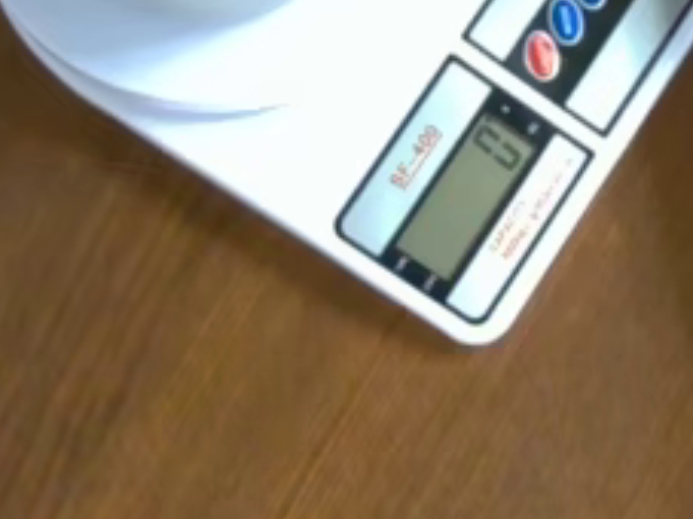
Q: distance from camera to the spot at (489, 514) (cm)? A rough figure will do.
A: Depth: 31 cm.
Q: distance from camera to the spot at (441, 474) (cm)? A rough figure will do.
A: Depth: 32 cm.
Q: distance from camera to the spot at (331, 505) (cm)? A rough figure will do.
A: Depth: 32 cm.
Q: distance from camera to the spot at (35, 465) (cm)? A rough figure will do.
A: Depth: 33 cm.
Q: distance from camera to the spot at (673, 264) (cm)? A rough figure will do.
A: Depth: 32 cm.
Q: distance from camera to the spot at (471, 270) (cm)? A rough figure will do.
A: Depth: 31 cm.
